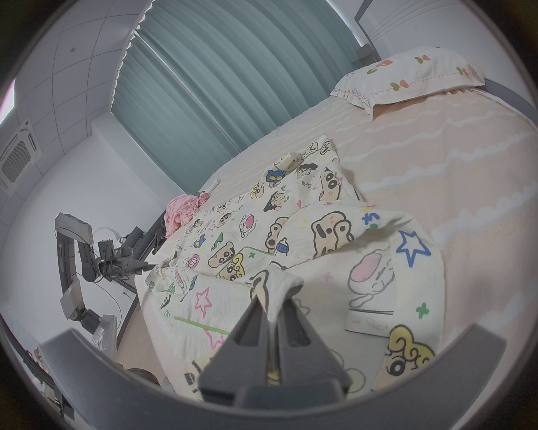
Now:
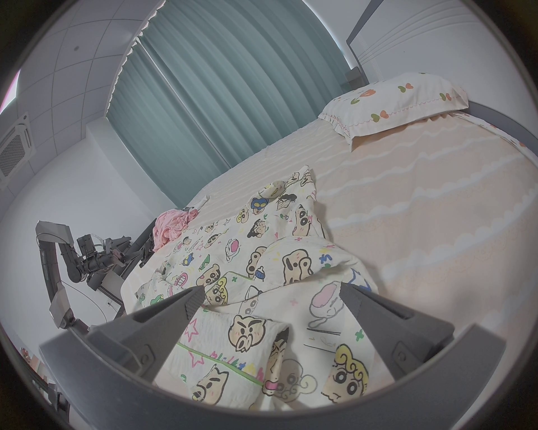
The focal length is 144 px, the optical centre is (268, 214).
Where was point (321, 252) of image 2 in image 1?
[364, 211]
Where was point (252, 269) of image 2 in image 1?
[272, 242]
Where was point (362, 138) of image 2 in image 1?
[383, 107]
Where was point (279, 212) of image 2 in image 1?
[301, 179]
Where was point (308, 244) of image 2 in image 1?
[343, 206]
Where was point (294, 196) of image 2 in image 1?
[315, 166]
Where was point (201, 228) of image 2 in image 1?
[213, 209]
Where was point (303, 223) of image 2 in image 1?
[331, 186]
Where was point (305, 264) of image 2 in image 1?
[342, 228]
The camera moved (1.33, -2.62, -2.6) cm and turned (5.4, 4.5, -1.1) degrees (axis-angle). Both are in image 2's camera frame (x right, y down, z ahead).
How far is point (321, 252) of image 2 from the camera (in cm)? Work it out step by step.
Same point in image 1: (364, 211)
Lens distortion: too large to triangulate
Depth by eye ~ 12.4 cm
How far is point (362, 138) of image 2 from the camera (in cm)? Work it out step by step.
Same point in image 1: (383, 107)
Lens distortion: too large to triangulate
Depth by eye ~ 29.3 cm
